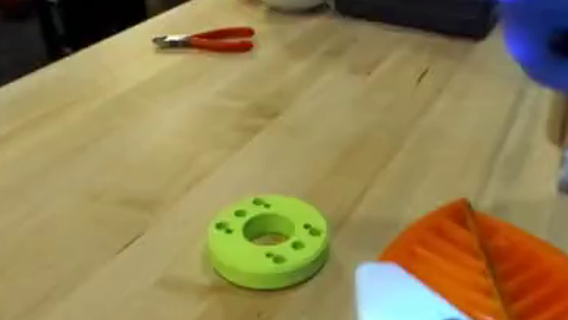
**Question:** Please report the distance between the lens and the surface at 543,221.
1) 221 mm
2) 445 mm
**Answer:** 2

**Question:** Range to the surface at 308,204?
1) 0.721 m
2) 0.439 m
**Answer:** 2

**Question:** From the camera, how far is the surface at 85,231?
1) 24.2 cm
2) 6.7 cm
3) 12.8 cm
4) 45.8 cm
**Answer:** 4

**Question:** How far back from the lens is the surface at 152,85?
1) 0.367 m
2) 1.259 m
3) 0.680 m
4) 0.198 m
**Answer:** 3

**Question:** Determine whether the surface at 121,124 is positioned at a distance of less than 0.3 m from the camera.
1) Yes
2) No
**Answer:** 2

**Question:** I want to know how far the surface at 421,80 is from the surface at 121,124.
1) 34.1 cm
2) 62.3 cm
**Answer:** 1

